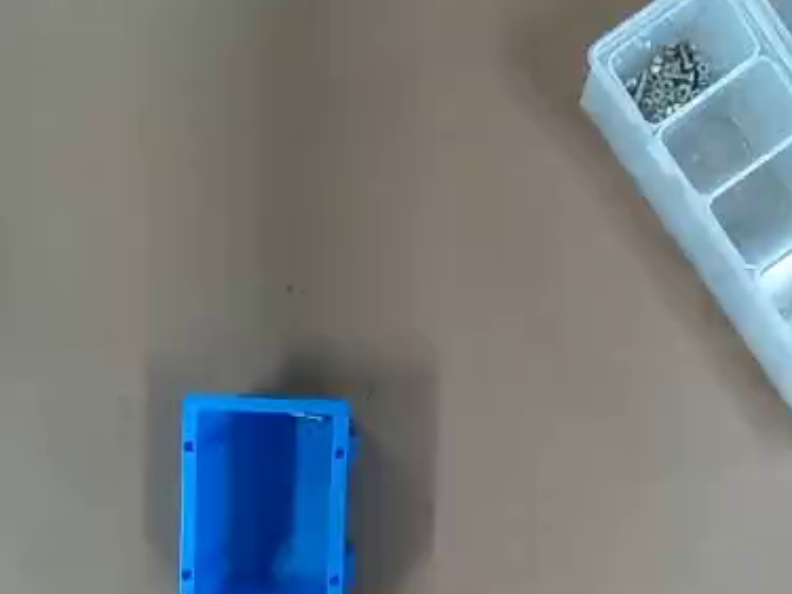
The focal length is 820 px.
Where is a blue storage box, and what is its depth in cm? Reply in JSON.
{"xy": [267, 563], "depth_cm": 63.4}
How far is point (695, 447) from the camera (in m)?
0.631
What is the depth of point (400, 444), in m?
0.631
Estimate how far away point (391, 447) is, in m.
0.631
